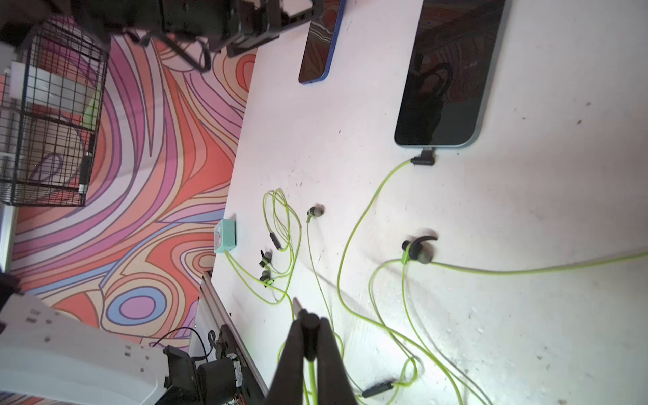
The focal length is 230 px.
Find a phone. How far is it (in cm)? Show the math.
Position in the image: (451, 69)
Opposite edges: (409, 63), (490, 81)
Size in pixels = sqrt((490 - 409)^2 + (81 - 63)^2) = 83 px
Real size: about 7.8 cm
Depth = focal length * real size / size in pixels = 230 * 7.8 / 83 = 21.6 cm
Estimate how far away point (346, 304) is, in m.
0.26
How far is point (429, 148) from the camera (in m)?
0.21
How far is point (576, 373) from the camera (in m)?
0.13
